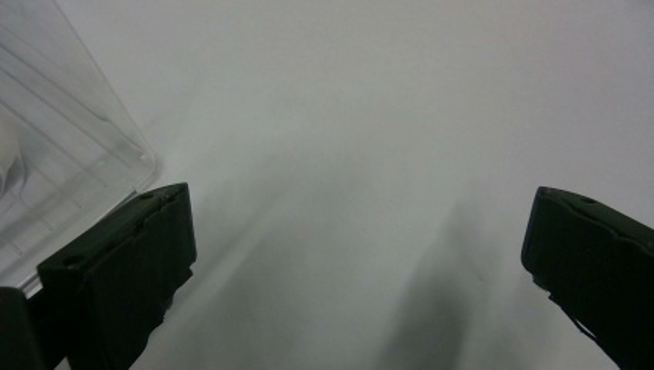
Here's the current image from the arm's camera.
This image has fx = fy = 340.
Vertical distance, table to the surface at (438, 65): 0 millimetres
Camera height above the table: 115 millimetres
